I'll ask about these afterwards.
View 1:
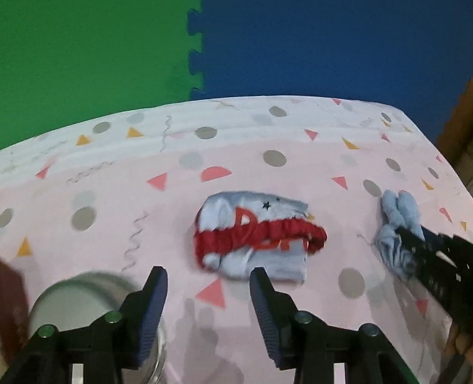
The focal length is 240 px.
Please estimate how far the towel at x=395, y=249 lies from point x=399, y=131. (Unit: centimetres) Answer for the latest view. About 36.7 cm apart.
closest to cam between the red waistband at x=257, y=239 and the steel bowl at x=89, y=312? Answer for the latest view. It's the steel bowl.
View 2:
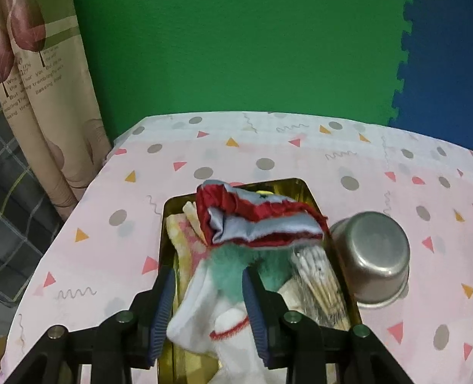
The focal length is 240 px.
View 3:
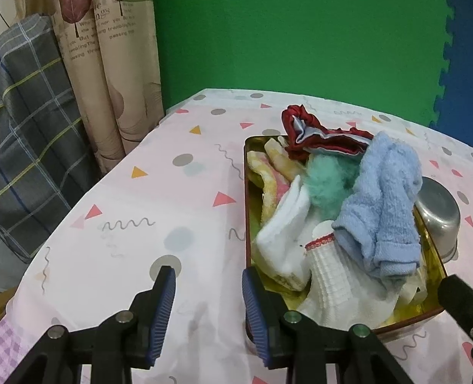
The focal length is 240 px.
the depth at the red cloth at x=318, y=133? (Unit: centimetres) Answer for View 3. I'd say 19.3 cm.
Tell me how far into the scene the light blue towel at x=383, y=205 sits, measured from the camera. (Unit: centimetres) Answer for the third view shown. I'd estimate 13.5 cm.
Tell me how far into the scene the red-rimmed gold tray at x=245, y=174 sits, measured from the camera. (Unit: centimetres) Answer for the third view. About 23.8 cm from the camera.
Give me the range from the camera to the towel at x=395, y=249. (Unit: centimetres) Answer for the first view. Roughly 21.0 cm from the viewpoint.
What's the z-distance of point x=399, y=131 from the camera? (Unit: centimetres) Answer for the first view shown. Depth: 43.6 cm.
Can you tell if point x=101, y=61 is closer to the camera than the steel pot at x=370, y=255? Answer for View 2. Nope
